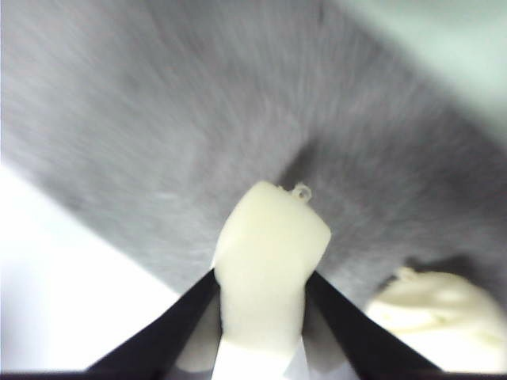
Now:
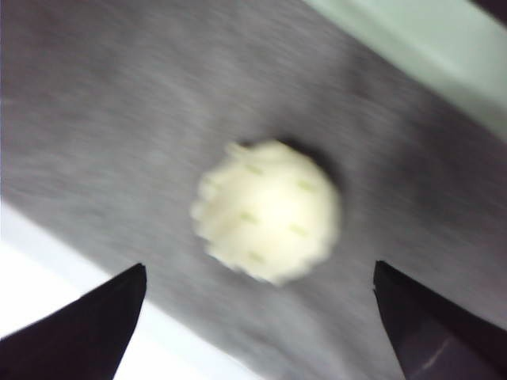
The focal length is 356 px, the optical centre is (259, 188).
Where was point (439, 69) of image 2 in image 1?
out of view
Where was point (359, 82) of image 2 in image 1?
out of view
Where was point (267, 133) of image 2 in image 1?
[424, 252]
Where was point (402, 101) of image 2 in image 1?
out of view
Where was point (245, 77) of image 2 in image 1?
[408, 196]
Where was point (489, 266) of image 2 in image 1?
out of view
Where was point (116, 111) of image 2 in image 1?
hidden
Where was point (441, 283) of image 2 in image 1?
out of view
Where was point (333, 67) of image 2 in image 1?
out of view
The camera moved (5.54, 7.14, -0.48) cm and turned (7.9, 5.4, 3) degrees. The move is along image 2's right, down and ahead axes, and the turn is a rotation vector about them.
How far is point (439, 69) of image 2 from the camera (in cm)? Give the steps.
In image 1: out of view, so can't triangulate
Depth ≈ 10.9 cm
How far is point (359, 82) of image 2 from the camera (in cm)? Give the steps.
In image 1: out of view, so can't triangulate
Depth ≈ 15.6 cm
